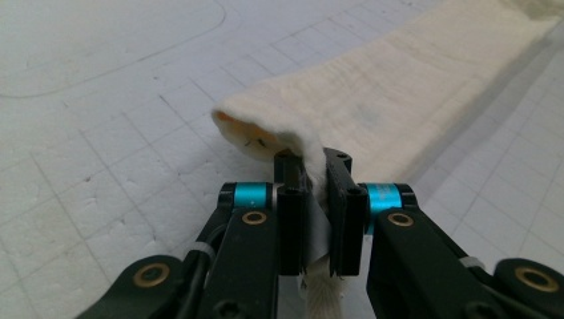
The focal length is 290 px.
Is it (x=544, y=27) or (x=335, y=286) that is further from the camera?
(x=544, y=27)

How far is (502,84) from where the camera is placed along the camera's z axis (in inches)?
7.55

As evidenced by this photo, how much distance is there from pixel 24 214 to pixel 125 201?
0.035 metres

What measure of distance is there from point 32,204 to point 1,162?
0.086 ft

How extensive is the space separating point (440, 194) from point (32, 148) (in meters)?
0.182

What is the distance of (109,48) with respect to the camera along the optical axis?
0.544ft

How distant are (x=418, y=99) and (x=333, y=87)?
48 mm

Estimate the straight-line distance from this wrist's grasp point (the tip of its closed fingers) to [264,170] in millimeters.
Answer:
17

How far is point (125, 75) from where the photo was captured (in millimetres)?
155

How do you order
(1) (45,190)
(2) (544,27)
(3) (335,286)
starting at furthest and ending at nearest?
(2) (544,27), (1) (45,190), (3) (335,286)

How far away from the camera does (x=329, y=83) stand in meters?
0.160

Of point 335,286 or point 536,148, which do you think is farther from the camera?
point 536,148

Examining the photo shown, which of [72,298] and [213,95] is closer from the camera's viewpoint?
[72,298]

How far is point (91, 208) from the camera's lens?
0.363 ft

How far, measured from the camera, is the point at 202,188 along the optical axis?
12.1 cm

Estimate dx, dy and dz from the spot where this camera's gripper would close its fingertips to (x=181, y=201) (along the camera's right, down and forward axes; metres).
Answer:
(-0.050, 0.009, 0.003)

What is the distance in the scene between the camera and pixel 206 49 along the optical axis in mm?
176

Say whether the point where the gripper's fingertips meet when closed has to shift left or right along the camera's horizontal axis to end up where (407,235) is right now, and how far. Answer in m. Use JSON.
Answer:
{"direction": "right", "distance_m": 0.018}

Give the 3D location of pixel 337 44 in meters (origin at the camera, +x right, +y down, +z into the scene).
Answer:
(0.037, -0.078, 0.196)

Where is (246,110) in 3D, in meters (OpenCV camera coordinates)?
(-0.013, -0.017, 0.103)

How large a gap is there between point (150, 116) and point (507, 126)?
0.197 meters

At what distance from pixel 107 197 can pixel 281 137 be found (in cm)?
7.4

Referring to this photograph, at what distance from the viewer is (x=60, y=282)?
9.5cm

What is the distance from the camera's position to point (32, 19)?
0.568ft

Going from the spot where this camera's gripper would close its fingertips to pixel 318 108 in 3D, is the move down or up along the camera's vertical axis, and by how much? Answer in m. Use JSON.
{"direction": "up", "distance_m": 0.034}

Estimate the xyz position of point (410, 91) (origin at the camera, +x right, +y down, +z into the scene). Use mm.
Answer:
(73, -39, 165)

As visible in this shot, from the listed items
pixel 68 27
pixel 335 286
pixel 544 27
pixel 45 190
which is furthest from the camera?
pixel 544 27
